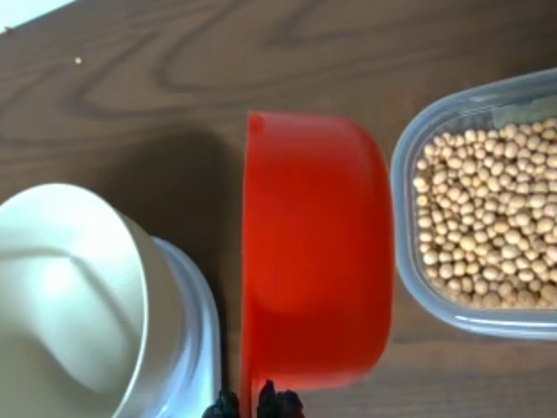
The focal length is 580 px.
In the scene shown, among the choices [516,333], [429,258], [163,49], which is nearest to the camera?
[516,333]

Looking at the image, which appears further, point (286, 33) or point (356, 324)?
point (286, 33)

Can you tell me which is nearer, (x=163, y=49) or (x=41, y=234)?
(x=41, y=234)

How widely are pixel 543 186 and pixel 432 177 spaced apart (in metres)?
0.051

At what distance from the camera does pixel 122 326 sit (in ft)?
1.261

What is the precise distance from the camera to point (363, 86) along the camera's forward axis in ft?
1.294

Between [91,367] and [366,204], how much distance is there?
1.124ft

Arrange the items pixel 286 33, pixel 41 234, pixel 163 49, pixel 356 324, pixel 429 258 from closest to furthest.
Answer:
1. pixel 356 324
2. pixel 429 258
3. pixel 41 234
4. pixel 286 33
5. pixel 163 49

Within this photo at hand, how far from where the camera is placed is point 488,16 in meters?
0.370

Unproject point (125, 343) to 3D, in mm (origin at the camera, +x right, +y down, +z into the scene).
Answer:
(-103, 91, 381)

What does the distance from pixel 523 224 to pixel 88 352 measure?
0.943ft

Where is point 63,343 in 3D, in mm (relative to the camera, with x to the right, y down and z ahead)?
(-155, 97, 401)

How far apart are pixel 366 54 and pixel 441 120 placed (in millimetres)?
121

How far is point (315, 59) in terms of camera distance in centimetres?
41.5

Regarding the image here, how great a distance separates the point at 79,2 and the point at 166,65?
0.135 meters

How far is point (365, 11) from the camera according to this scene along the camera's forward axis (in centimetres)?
40.7

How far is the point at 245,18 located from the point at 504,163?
0.785ft

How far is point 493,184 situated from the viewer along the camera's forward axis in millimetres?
292

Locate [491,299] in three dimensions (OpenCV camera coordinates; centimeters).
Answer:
(9.8, 4.2, 27.3)

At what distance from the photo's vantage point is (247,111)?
42.8cm

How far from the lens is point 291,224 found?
9.5cm

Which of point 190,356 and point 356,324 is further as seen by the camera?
point 190,356

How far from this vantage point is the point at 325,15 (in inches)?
16.52
